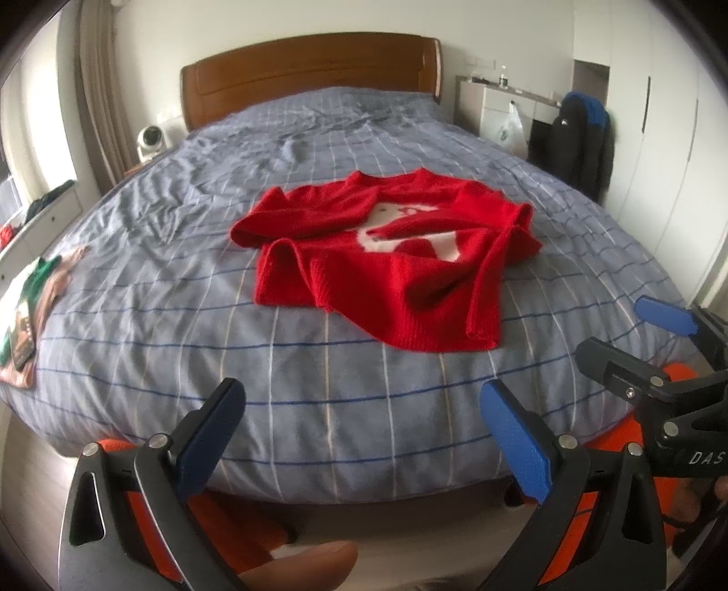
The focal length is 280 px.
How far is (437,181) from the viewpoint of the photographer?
0.493m

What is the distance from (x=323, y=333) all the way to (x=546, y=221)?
0.458 metres

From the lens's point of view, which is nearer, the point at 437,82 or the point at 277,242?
the point at 277,242

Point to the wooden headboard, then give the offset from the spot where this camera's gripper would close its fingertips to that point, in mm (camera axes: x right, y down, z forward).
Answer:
(309, 78), offset (-355, -1515, 1281)

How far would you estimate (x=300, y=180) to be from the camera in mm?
538

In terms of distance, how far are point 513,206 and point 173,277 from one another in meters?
0.505

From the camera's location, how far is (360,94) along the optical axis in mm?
1310

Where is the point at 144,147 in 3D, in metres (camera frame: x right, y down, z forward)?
(-1.711, -1.195, 1.440)

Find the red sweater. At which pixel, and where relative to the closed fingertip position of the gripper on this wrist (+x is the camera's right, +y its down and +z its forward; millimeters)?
(396,258), offset (32, -76, 140)

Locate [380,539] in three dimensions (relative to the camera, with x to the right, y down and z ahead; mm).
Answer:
(41, 553, 476)

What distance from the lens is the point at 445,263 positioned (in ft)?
0.869

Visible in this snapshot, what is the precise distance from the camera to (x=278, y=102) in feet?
4.253

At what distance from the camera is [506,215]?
371mm

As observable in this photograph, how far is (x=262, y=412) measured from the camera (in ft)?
0.716

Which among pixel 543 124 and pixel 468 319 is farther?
pixel 543 124

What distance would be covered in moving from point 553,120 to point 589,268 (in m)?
1.909

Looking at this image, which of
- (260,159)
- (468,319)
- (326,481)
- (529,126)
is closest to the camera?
(326,481)

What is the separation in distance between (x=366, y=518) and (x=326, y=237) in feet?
2.036

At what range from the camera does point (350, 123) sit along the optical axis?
42.28 inches
